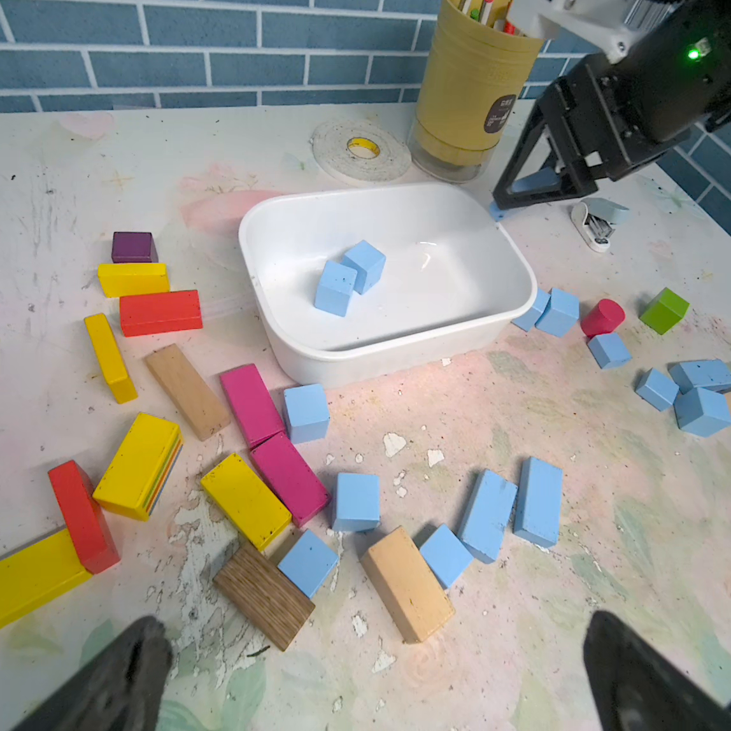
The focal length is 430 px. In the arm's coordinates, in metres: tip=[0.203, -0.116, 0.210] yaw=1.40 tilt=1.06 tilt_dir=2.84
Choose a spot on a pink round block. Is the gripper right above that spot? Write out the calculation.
Pink round block: at (602, 318)
Where the gripper would land: (301, 652)
Error right in the picture ~ 0.275 m
Error up in the picture ~ 0.267 m
Picture right, in the arm's axes = (cos(yaw), sin(yaw)) = (cos(1.40), sin(1.40)) = (0.170, 0.985)
Picture up, in the arm's axes = (-sin(yaw), cos(yaw)) = (-0.985, 0.170)
Move = error right * picture right + error up * picture up = 0.275 * (0.170, 0.985) + 0.267 * (-0.985, 0.170) = (-0.216, 0.316) m
Goal = tip + move = (0.203, -0.116) + (-0.216, 0.316) = (-0.013, 0.200) m
Length of the move = sqrt((-0.216)**2 + 0.316**2) = 0.383 m
Lined up (within 0.02 m)? 0.383 >= 0.02, so no
